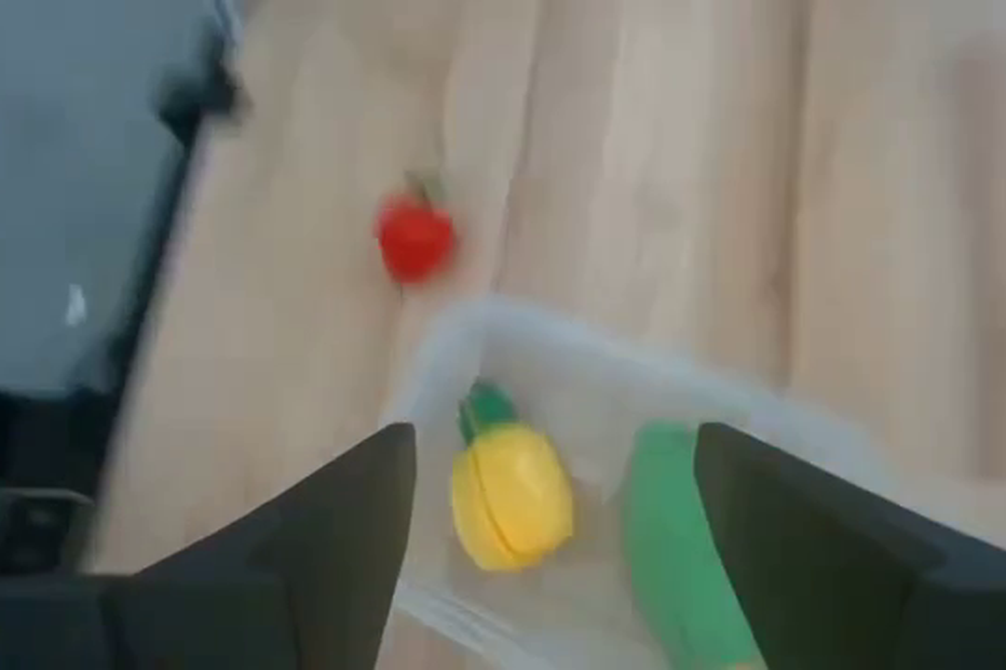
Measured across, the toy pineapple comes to 48 mm.
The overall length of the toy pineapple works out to 70 mm.
